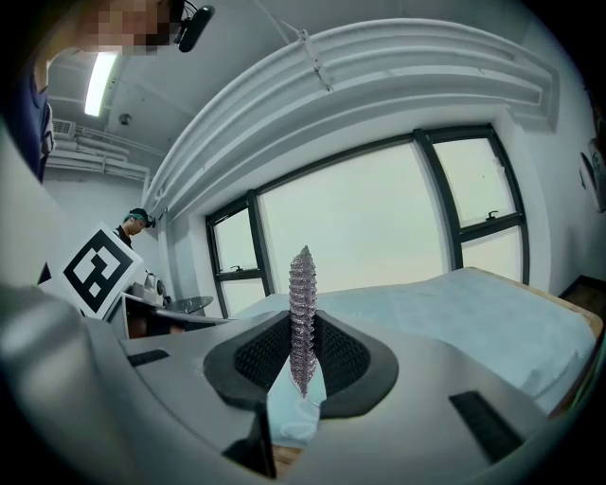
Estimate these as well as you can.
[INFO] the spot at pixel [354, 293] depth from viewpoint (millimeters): 766
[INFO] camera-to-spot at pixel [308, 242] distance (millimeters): 1318
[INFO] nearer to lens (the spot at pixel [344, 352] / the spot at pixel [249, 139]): spot at pixel [344, 352]
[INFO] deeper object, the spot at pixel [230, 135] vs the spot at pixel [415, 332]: spot at pixel [230, 135]
